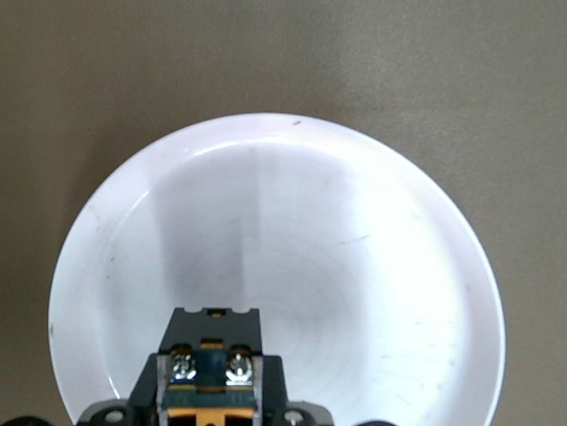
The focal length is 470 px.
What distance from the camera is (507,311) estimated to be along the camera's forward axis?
0.199 metres

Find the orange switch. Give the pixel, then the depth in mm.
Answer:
(210,419), 124 mm

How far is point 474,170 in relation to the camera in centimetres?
19.4

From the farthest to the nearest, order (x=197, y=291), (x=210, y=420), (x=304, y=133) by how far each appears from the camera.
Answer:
(x=197, y=291) → (x=304, y=133) → (x=210, y=420)

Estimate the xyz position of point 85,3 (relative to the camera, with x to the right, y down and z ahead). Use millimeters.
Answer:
(-86, -91, 196)

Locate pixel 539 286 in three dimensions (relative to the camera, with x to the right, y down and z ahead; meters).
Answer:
(0.104, 0.030, 0.197)

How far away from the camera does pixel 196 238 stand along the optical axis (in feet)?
0.661

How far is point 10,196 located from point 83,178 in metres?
0.038

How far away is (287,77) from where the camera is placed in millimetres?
194

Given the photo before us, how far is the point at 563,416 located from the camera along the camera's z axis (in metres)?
0.203

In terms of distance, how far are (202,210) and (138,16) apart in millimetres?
87

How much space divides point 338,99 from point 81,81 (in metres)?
0.112

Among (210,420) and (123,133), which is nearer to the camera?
(210,420)

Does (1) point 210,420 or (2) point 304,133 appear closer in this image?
(1) point 210,420

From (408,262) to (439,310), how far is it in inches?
0.95

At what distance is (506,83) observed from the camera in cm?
18.9

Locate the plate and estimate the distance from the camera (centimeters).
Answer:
[343,249], 19.9 centimeters

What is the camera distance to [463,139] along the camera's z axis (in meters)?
0.193

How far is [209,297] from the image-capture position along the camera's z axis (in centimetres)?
20.4
